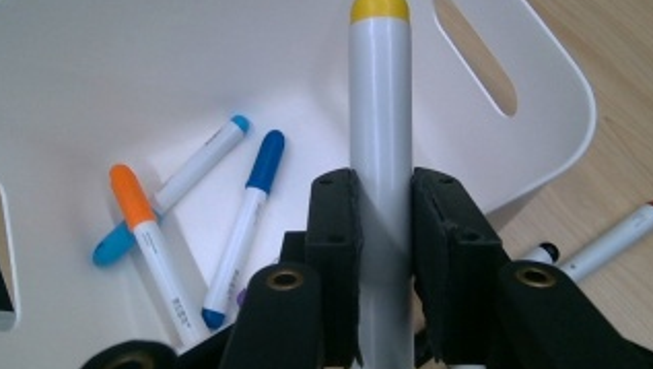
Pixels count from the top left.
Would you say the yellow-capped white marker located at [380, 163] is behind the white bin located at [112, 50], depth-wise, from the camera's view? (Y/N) N
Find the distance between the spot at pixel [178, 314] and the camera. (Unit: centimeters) 26.6
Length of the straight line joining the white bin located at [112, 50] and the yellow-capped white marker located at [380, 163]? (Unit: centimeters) 21.3
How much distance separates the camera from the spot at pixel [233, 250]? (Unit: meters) 0.289
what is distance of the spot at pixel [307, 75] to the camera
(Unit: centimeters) 33.2
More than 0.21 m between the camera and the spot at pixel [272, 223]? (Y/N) Y
